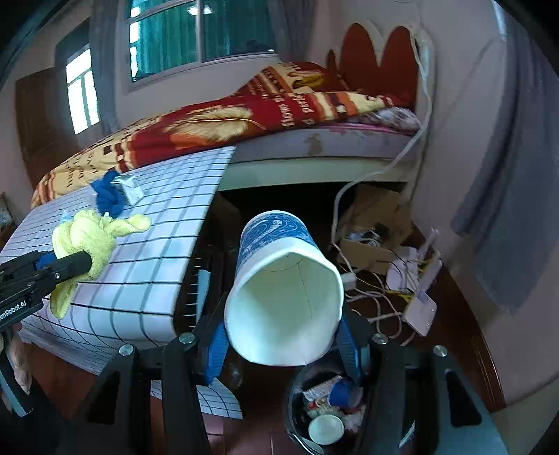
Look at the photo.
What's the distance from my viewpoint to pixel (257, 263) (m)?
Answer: 0.088
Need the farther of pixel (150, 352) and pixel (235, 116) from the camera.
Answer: pixel (235, 116)
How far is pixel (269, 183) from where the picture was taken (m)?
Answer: 0.729
